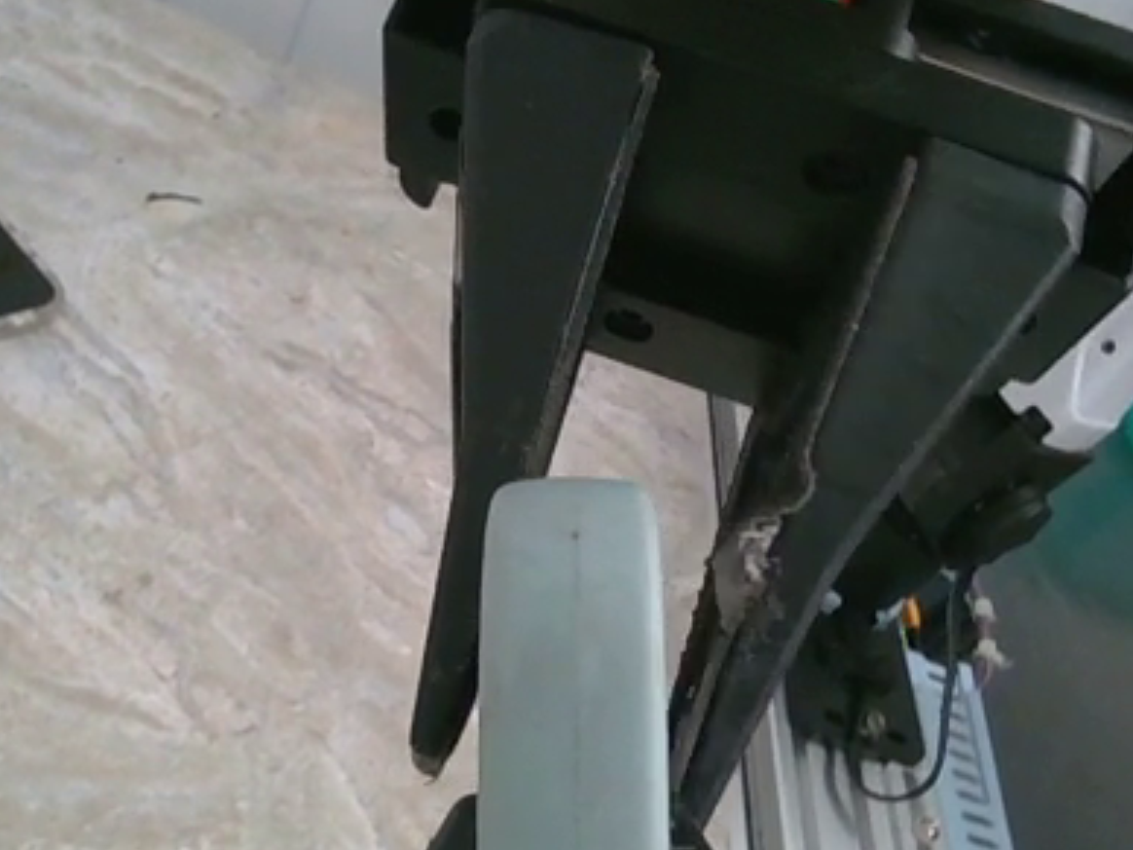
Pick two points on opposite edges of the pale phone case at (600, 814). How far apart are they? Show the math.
Real span ~ 1.1 cm
Endpoints: (477, 814), (670, 814)
Span in pixels = 670 - 477 = 193 px
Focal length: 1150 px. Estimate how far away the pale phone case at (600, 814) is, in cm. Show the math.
Depth = focal length * real span / span in pixels = 1150 * 1.1 / 193 = 6.6 cm
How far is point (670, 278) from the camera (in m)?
0.162
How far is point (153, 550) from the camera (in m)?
0.410
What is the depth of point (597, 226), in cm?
12.2
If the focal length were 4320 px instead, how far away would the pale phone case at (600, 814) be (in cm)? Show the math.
Depth = focal length * real span / span in pixels = 4320 * 1.1 / 193 = 24.6 cm
